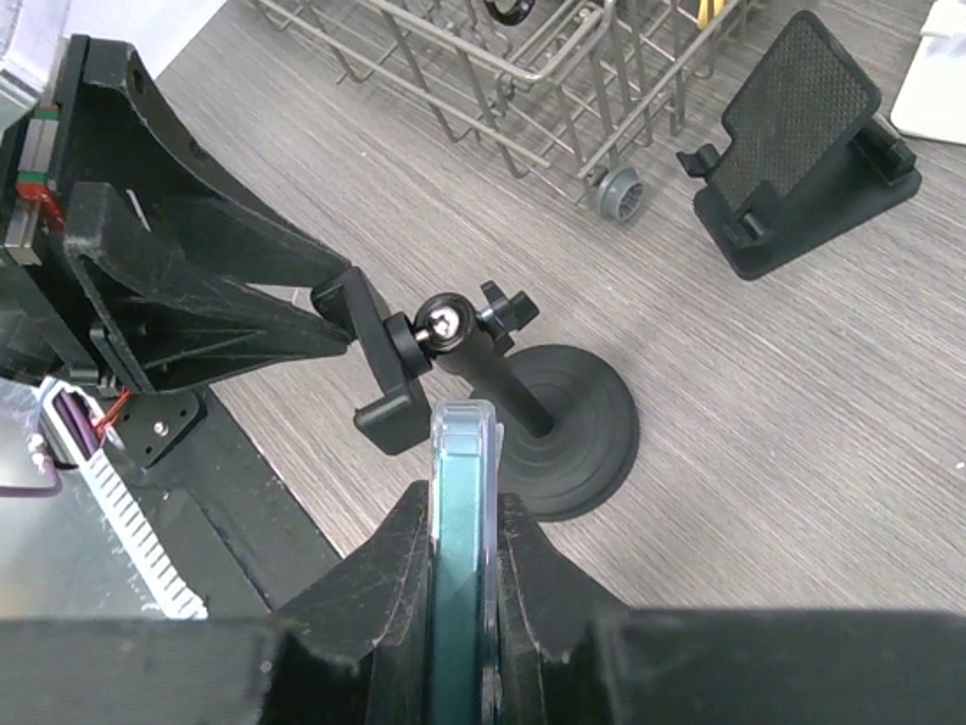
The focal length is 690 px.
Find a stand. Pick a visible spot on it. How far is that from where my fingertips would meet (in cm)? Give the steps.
Where the fingertips would meet: at (464, 502), depth ≈ 14.9 cm
Stand: at (814, 165), depth ≈ 33.6 cm
Ahead = object depth - fingertip depth = 33.6 - 14.9 = 18.7 cm
Right of the fingertips ≈ 17.0 cm
Down from the fingertips ≈ -14.4 cm
Straight-line distance = √(ahead² + right² + down²) = √(18.7² + 17.0² + (-14.4)²) = 29.1 cm
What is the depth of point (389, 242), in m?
0.513
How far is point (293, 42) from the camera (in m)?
0.608
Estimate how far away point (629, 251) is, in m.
0.448
